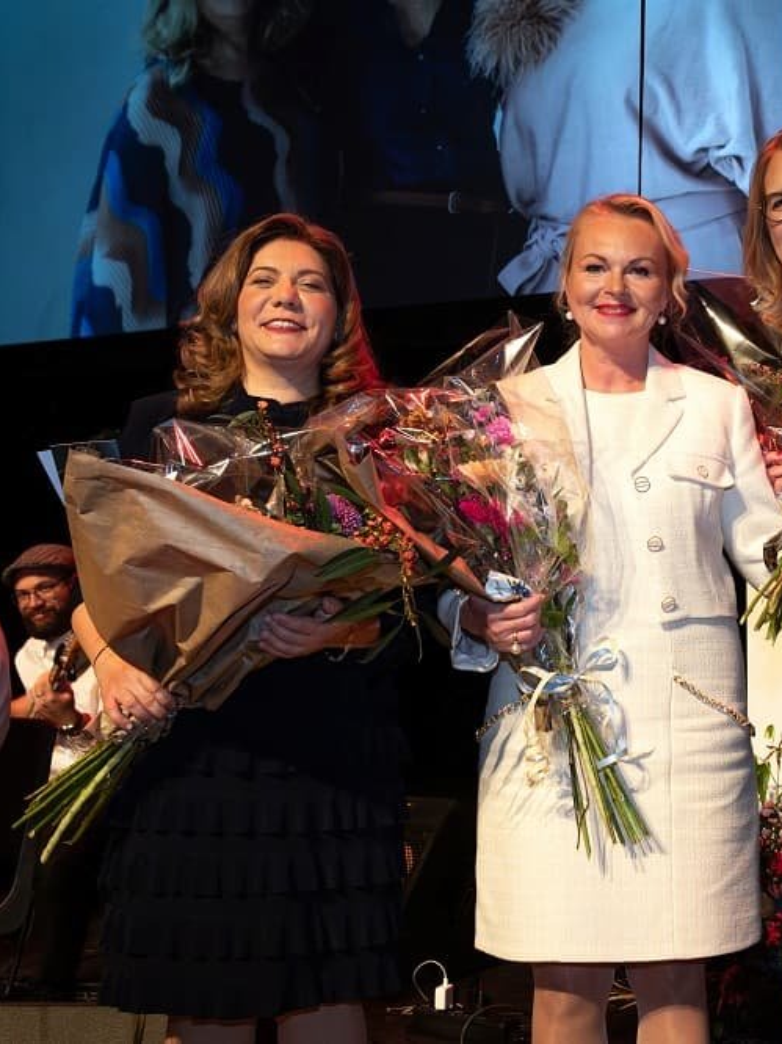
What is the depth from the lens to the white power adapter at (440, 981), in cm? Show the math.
Edge pixels: (434, 959), (434, 1012)
True span across the line of sight ≈ 14.3 cm
Apparent span = 1012 − 959 = 53 px
Focal length ≈ 1510 px
Depth = focal length × true span / apparent span = 1510 × 14.3 / 53 = 407.4 cm
